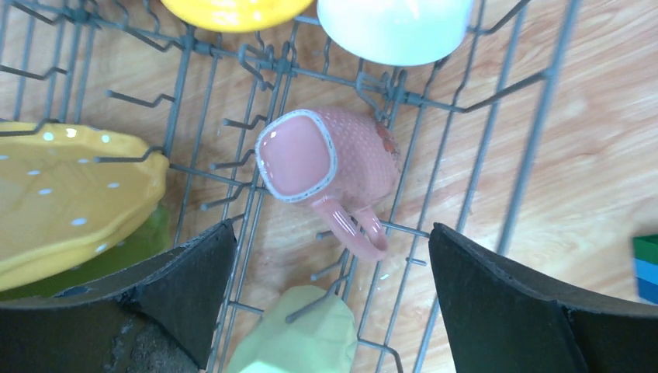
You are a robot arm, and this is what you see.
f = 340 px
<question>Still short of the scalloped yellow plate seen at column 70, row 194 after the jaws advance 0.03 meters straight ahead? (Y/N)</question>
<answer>Y.</answer>
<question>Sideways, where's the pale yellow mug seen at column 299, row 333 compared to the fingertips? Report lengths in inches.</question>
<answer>0.9 inches to the left.</answer>
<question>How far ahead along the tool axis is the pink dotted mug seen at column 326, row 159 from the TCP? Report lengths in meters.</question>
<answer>0.049 meters.</answer>
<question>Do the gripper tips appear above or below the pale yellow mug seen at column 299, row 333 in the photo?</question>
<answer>Above.</answer>
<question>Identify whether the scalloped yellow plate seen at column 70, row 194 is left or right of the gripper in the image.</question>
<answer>Left.</answer>
